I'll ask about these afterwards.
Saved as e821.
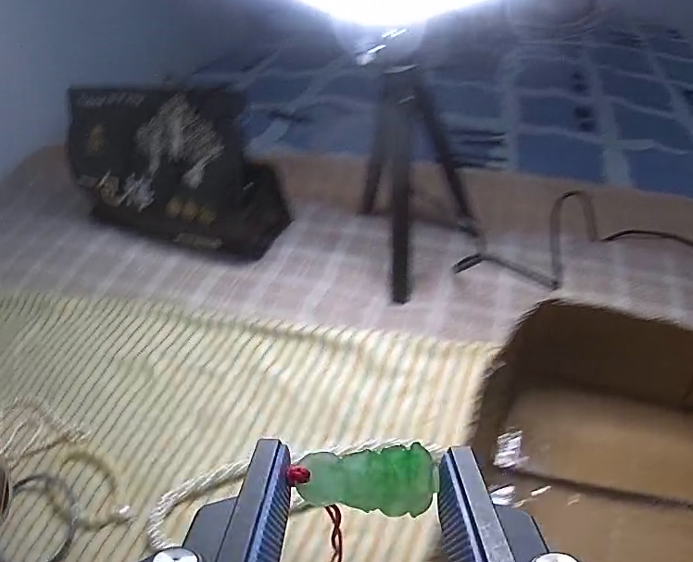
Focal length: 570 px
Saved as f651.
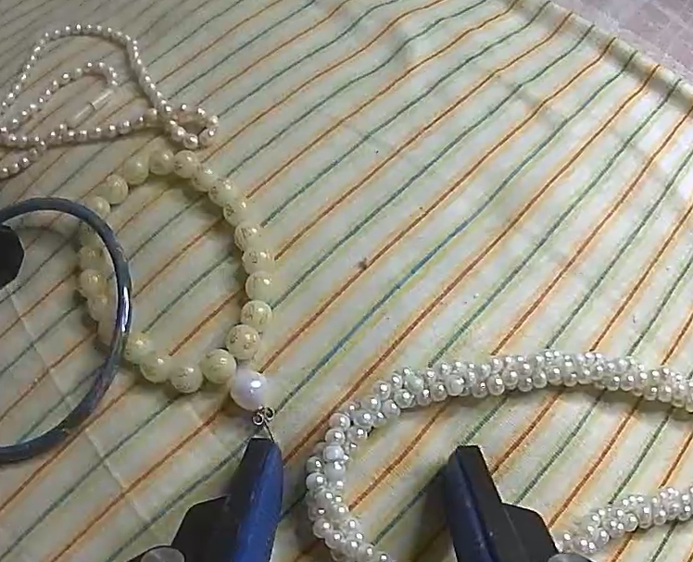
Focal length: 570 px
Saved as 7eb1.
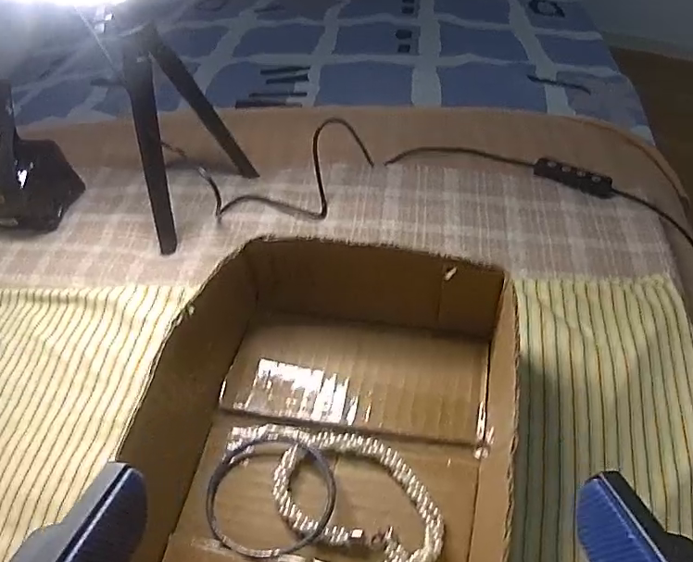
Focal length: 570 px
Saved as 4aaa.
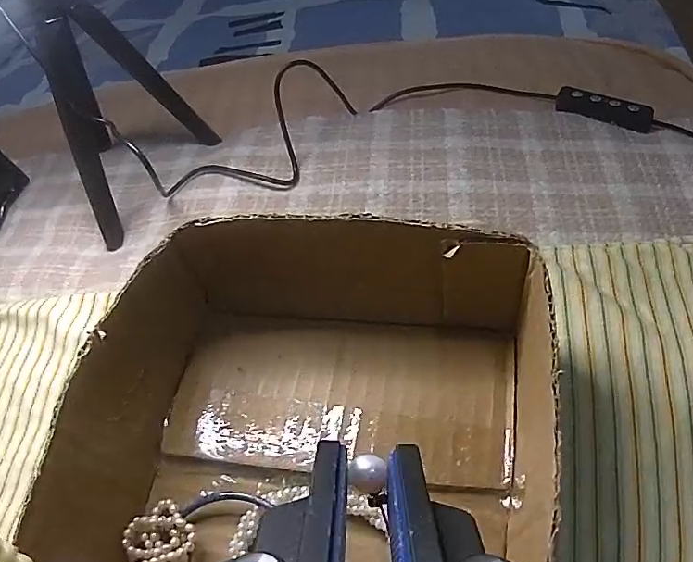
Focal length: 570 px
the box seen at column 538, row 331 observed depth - 19.9 centimetres
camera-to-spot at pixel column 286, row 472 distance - 22.7 centimetres
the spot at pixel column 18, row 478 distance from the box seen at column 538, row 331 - 26.2 centimetres
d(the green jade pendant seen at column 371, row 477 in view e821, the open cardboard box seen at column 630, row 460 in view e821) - 25.3 centimetres
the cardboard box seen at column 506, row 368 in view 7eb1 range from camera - 27.9 centimetres
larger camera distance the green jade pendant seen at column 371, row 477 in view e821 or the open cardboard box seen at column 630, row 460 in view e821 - the open cardboard box
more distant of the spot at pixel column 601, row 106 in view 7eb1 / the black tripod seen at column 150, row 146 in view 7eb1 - the spot at pixel column 601, row 106 in view 7eb1
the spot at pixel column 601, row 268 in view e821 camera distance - 45.2 centimetres
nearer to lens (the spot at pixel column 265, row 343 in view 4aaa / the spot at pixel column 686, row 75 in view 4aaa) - the spot at pixel column 265, row 343 in view 4aaa
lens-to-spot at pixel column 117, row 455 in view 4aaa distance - 22.0 centimetres
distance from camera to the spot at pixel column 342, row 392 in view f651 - 12.7 centimetres
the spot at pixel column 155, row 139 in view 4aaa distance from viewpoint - 42.6 centimetres
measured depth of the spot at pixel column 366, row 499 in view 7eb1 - 28.2 centimetres
